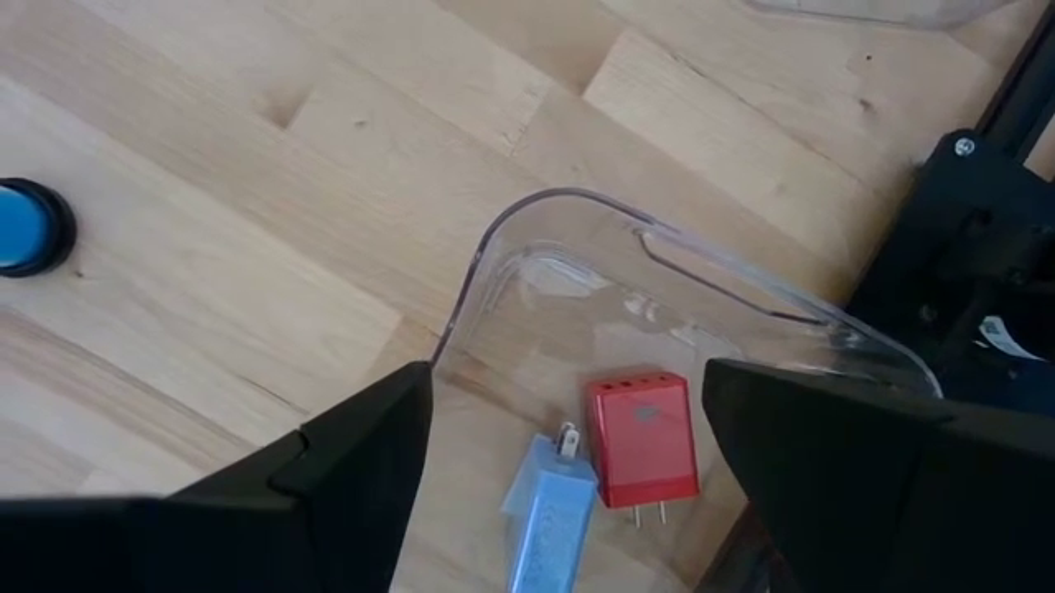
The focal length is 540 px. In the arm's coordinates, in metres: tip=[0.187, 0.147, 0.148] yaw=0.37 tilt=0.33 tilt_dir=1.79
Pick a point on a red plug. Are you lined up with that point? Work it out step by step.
Red plug: pixel (638, 420)
Where the gripper would land: (531, 319)
Error right in the picture ≈ 0.050 m
Error up in the picture ≈ -0.046 m
Picture right, in the arm's axes = (cos(yaw), sin(yaw)) = (cos(0.37), sin(0.37)) = (0.932, 0.362)
Picture up, in the arm's axes = (-sin(yaw), cos(yaw)) = (-0.362, 0.932)
Move = error right × picture right + error up × picture up = 0.050 × (0.932, 0.362) + (-0.046) × (-0.362, 0.932) = (0.063, -0.025) m
Goal = tip + move = (0.187, 0.147) + (0.063, -0.025) = (0.250, 0.122) m
Length of the move = √(0.063² + (-0.025)²) = 0.068 m
Lined up (within 0.02 m)? 0.068 ≥ 0.02, so no
